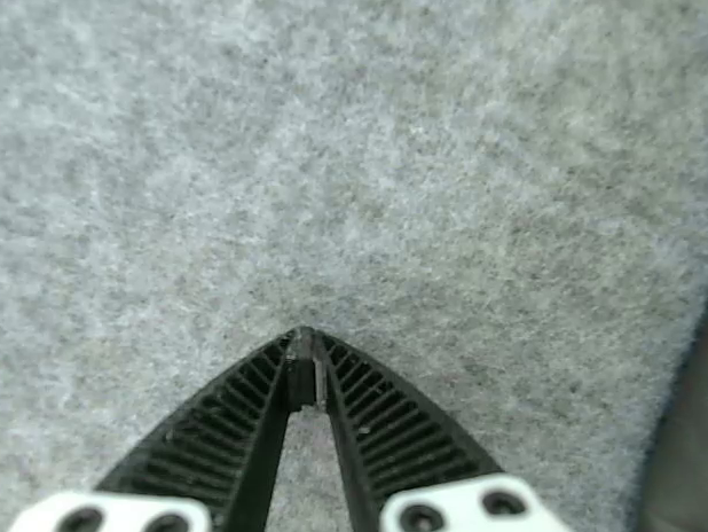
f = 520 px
1. Could you estimate how far the spot at pixel (227, 17) is from the camera?
104 millimetres.
2. Would you say the spot at pixel (223, 375) or the spot at pixel (122, 435) is farther from the camera?
The spot at pixel (122, 435).
3. Guess how far the spot at pixel (83, 294) is from the lens.
116 millimetres.
4. Find the distance between the spot at pixel (659, 462) and the camera.
127 millimetres.
5. I'd like the distance from the camera to the spot at pixel (105, 104).
107 millimetres.
